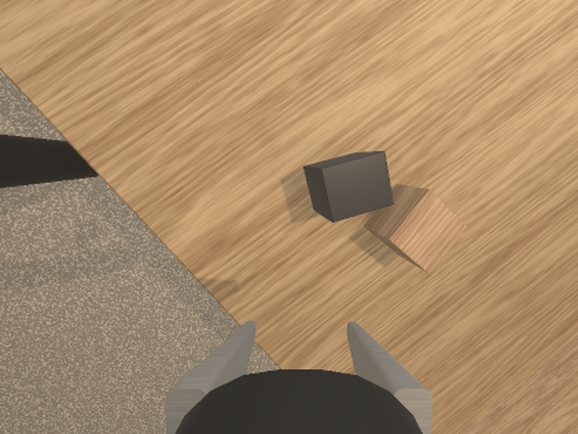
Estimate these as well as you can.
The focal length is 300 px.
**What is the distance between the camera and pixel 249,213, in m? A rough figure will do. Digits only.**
0.29

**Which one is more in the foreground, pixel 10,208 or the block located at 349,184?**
block located at 349,184

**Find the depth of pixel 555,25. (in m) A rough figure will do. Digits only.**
0.31

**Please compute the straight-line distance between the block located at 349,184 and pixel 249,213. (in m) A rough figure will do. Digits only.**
0.11

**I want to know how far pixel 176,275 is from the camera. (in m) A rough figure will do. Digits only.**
1.21

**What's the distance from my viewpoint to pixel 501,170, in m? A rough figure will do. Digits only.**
0.33

